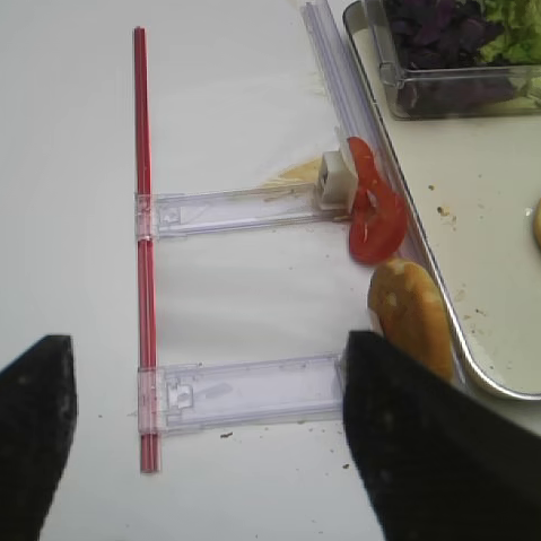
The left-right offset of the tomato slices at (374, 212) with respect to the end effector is 11.5 centimetres right.
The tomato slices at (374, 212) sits 37.6 centimetres from the camera.
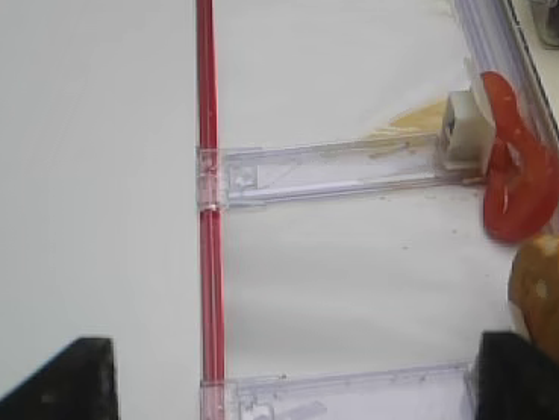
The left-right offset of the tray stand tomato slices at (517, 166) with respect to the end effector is 11.5 centimetres right.
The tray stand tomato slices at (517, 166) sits 37.7 centimetres from the camera.
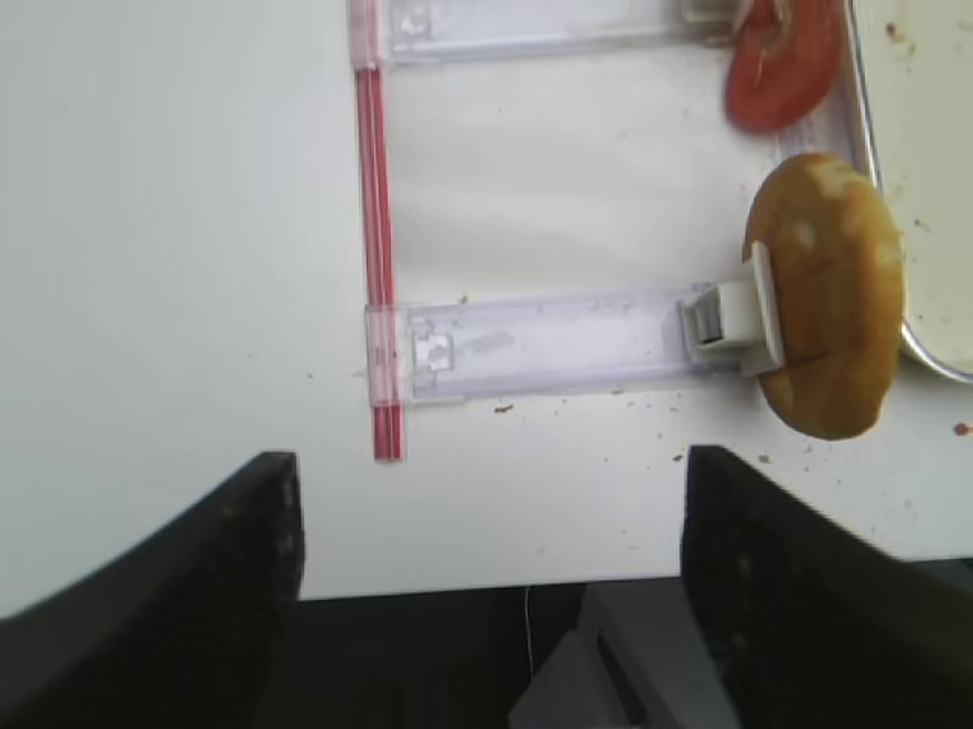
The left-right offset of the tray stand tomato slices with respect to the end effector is 11.2 centimetres right.
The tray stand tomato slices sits 28.3 centimetres from the camera.
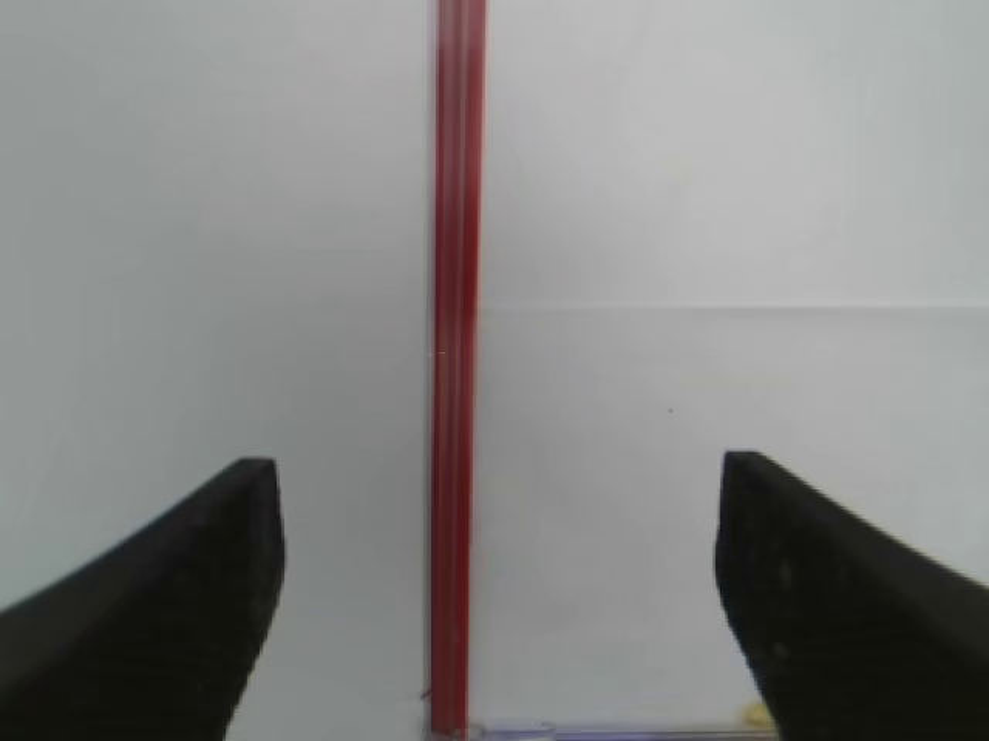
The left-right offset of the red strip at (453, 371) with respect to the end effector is 1.1 centimetres left.
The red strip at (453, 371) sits 19.2 centimetres from the camera.
